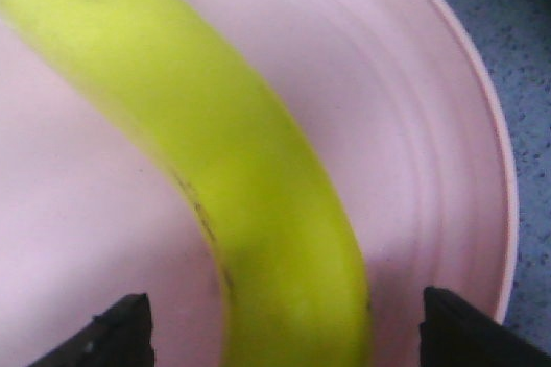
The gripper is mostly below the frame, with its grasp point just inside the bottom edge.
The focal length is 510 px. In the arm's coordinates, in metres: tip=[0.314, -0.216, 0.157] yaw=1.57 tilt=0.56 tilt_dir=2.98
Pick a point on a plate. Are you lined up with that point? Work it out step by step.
Plate: at (54, 186)
Spot straight below the gripper: (281, 350)
Error right in the image ≈ -0.064 m
Error up in the image ≈ 0.043 m
Image right, in the arm's axes = (cos(yaw), sin(yaw)) = (cos(1.57), sin(1.57)) = (0.001, 1.000)
Image up, in the arm's axes = (-sin(yaw), cos(yaw)) = (-1.000, 0.001)
Move = error right × image right + error up × image up = -0.064 × (0.001, 1.000) + 0.043 × (-1.000, 0.001) = (-0.043, -0.064) m
New position = tip + move = (0.314, -0.216) + (-0.043, -0.064) = (0.271, -0.280) m
Length of the move = √((-0.043)² + (-0.064)²) = 0.077 m
Lined up (within 0.02 m)? 0.077 ≥ 0.02, so no
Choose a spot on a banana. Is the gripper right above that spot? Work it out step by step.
Banana: at (263, 248)
Spot straight below the gripper: (281, 350)
Error right in the image ≈ -0.005 m
Error up in the image ≈ 0.024 m
Image right, in the arm's axes = (cos(yaw), sin(yaw)) = (cos(1.57), sin(1.57)) = (0.001, 1.000)
Image up, in the arm's axes = (-sin(yaw), cos(yaw)) = (-1.000, 0.001)
Move = error right × image right + error up × image up = -0.005 × (0.001, 1.000) + 0.024 × (-1.000, 0.001) = (-0.024, -0.005) m
New position = tip + move = (0.314, -0.216) + (-0.024, -0.005) = (0.290, -0.221) m
Length of the move = √((-0.024)² + (-0.005)²) = 0.025 m
Lined up (within 0.02 m)? 0.025 ≥ 0.02, so no
